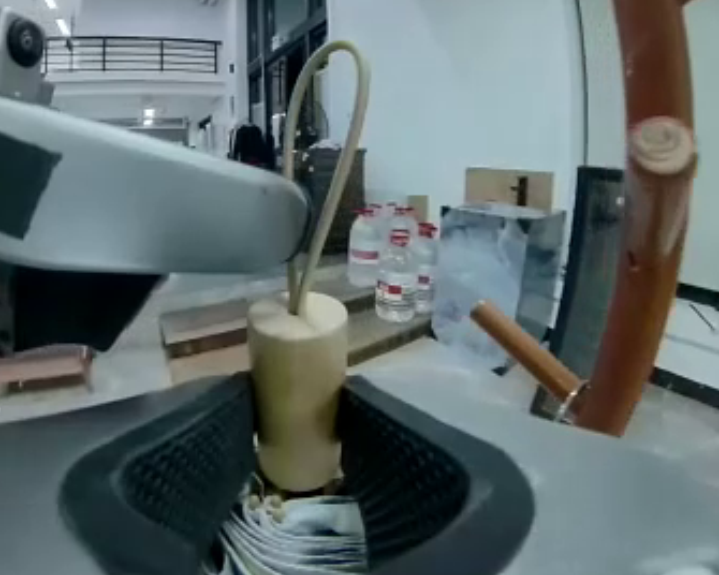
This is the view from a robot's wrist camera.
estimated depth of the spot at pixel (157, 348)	1631 mm.
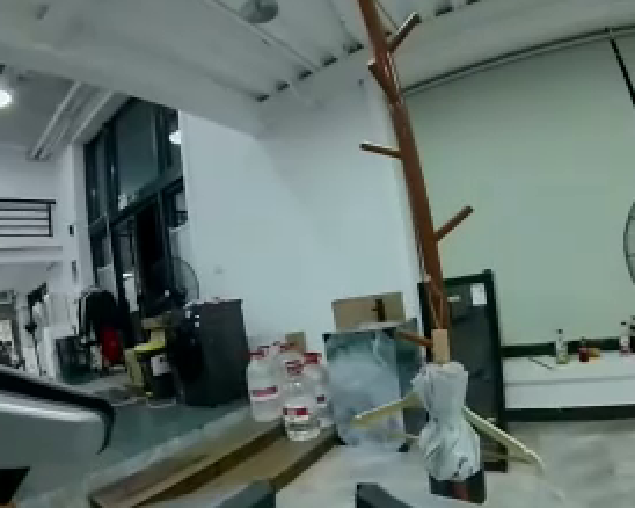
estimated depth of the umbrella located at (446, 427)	555 mm.
